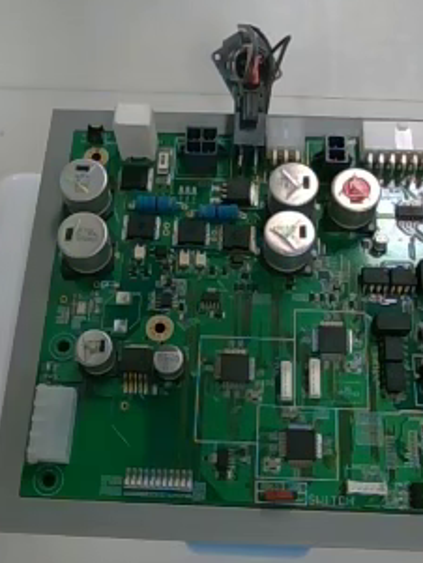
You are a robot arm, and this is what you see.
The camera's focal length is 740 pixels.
What's the z-distance of the spot at pixel (201, 128) from the camera in mm?
275 mm.

What's the z-distance of the spot at pixel (294, 208) from the camera in mm?
262 mm.

What's the z-distance of the spot at pixel (379, 543) from the camera in mm?
232 mm.

What's the z-distance of the spot at pixel (422, 505) from the camera in mm?
233 mm.

What's the z-distance of the spot at pixel (8, 419) from the camera in mm?
248 mm.

What's the z-distance of the spot at pixel (0, 195) from the camera in mm?
325 mm.

Using depth, how far is the spot at pixel (201, 128) from the spot at pixel (294, 208) in mm?
48 mm.

